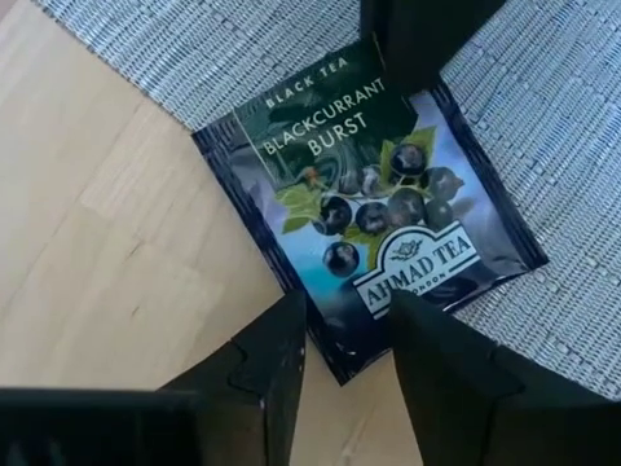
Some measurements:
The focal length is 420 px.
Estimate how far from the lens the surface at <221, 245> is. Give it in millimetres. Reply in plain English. About 109 millimetres from the camera.
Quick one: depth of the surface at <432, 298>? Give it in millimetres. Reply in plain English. Maybe 107 millimetres.
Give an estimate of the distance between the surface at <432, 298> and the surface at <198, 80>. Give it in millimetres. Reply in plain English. Straight line: 85 millimetres.
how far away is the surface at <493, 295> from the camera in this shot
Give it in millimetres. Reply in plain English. Approximately 113 millimetres.
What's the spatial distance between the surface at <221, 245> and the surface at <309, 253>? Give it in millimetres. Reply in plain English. approx 23 millimetres
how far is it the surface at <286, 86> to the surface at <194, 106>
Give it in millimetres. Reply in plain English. Looks like 26 millimetres.
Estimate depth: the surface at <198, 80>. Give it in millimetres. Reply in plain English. It's roughly 114 millimetres from the lens.
